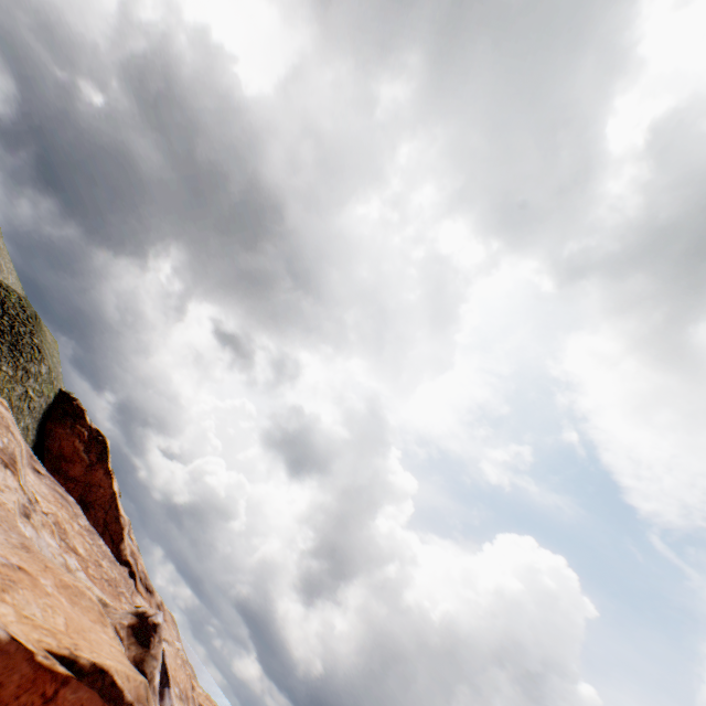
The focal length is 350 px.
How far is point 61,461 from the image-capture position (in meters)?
45.5

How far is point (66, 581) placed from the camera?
1308 cm

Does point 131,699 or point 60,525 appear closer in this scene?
point 131,699

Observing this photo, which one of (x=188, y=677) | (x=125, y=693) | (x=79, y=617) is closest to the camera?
(x=125, y=693)

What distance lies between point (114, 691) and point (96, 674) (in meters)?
0.83

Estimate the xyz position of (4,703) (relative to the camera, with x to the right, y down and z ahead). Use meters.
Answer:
(-7.73, 7.78, 7.84)

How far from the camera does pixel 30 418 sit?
4231 centimetres

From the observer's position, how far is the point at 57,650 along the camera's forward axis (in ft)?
29.5

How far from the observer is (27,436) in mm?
40719

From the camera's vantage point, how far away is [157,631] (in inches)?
956

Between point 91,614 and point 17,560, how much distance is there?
3551 millimetres

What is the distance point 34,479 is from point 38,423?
17776 mm

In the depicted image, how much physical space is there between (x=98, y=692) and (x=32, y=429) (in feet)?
151

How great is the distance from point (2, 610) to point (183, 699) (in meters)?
30.7

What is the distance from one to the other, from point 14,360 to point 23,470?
30298 mm

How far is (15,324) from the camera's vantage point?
43.8m

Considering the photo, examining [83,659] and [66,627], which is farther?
[66,627]

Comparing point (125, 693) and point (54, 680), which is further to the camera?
point (125, 693)

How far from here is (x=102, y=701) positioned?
926cm

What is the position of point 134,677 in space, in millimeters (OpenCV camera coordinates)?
(-6678, 9908, 10766)

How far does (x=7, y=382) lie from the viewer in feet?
127

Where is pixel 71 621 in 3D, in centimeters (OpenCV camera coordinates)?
(-888, 846, 1112)

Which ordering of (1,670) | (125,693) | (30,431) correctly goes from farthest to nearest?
(30,431) → (125,693) → (1,670)
